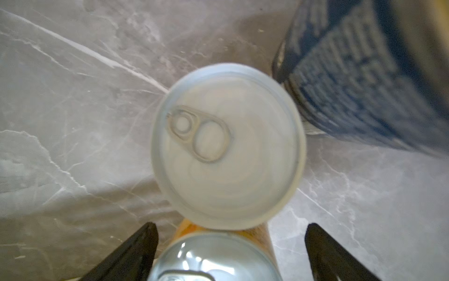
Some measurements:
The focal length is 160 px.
* **the white-lidded can at 227,146 camera range:** 3.0 in
* **alignment offset from the gripper axis to the white-lidded can at 227,146:** 0.0 in to the left, 2.0 in up
